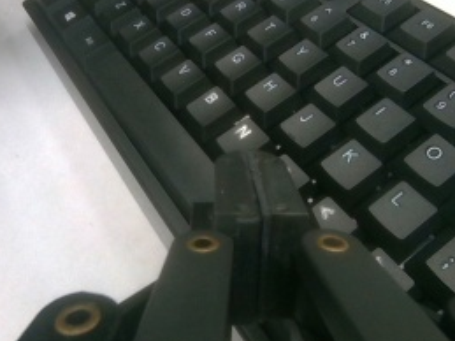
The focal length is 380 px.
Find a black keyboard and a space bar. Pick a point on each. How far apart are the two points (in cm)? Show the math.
Black keyboard: pixel (245, 46), depth ≈ 14.7 cm
Space bar: pixel (180, 164), depth ≈ 12.5 cm
Difference in the image plane ≈ 5.1 cm
Depth difference = 14.7 − 12.5 = 2.2 cm
Straight-line distance = √(difference in the image plane² + depth difference²) = √(5.1² + 2.2²) = 5.6 cm
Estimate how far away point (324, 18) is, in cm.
14.2
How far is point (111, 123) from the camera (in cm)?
14.3
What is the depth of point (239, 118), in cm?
12.9
